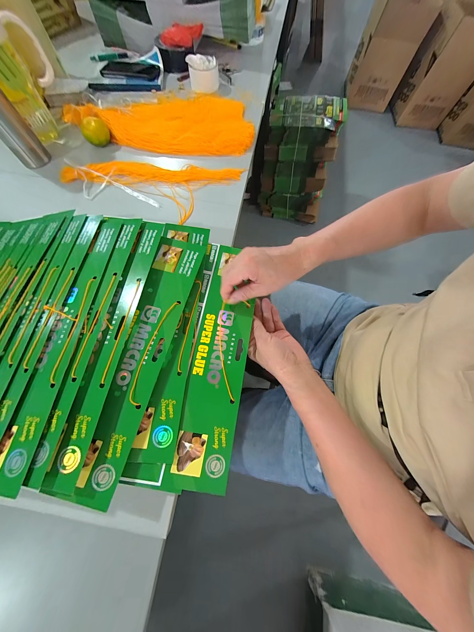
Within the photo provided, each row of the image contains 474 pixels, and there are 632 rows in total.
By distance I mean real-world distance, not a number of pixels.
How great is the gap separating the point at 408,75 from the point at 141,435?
2598mm

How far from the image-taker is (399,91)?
1568 millimetres

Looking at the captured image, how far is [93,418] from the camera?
0.25m

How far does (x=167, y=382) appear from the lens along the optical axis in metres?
0.30

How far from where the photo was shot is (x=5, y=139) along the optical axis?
17.77 inches

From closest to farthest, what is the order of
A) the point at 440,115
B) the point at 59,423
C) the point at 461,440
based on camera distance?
the point at 461,440, the point at 59,423, the point at 440,115

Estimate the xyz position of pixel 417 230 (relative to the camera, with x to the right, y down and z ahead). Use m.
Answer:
(0.260, -0.122, 0.304)

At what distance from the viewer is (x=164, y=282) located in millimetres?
336

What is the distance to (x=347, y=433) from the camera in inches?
10.59

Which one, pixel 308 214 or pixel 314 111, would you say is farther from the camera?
pixel 308 214

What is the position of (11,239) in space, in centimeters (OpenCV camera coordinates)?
(-40.2, -13.6, 38.5)

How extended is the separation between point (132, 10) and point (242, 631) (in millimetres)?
2011

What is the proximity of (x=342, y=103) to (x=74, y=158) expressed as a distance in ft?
3.78

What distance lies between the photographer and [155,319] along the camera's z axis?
316mm

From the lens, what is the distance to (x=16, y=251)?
361 mm

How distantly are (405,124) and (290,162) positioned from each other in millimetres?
1350

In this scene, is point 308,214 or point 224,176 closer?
point 224,176

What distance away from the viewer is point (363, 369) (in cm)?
31.6

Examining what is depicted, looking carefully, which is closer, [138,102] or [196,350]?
[196,350]

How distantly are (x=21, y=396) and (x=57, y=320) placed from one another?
97 millimetres

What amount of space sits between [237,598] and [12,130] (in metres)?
1.52

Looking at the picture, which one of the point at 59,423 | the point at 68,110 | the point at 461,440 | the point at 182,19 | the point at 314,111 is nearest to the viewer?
the point at 461,440

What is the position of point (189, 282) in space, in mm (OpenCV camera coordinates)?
(-74, -53, 338)
